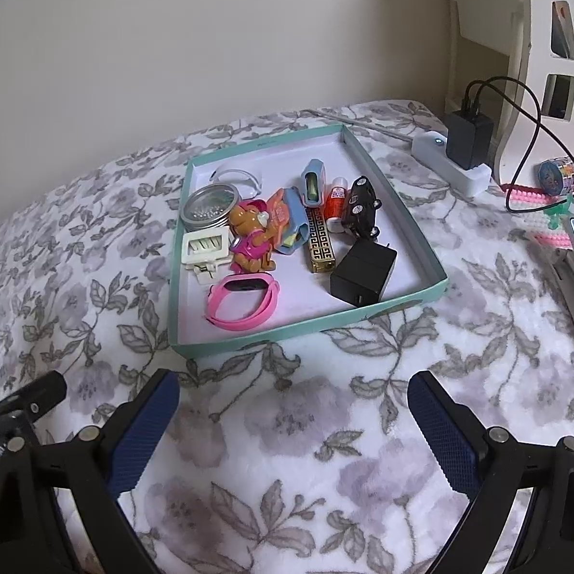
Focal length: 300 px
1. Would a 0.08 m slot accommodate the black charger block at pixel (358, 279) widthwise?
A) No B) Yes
B
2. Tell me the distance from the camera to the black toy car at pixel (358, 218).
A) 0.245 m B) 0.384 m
A
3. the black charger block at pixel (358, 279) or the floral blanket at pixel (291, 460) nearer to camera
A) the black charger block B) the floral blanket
B
